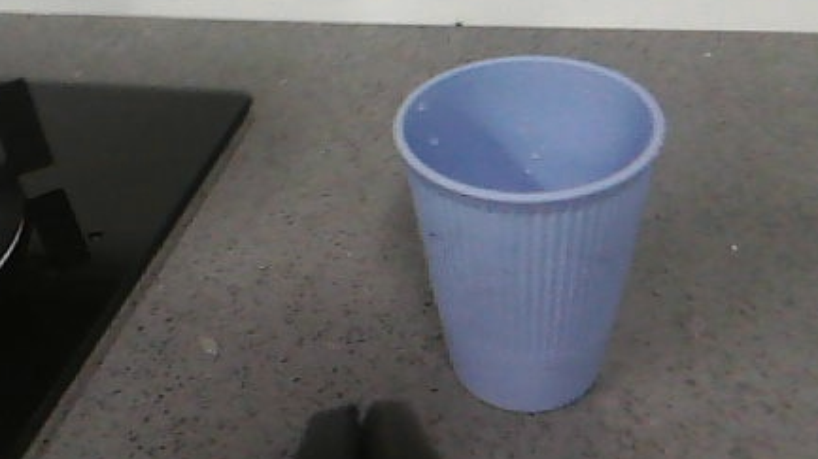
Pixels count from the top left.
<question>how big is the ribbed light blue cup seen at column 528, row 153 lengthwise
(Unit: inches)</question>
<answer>Judging from the image, the ribbed light blue cup seen at column 528, row 153 is about 4.7 in long.</answer>
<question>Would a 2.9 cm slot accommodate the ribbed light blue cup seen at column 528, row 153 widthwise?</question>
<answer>no</answer>
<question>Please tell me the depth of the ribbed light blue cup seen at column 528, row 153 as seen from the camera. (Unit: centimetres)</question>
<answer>From the viewpoint of this photo, the ribbed light blue cup seen at column 528, row 153 is 33.0 cm away.</answer>
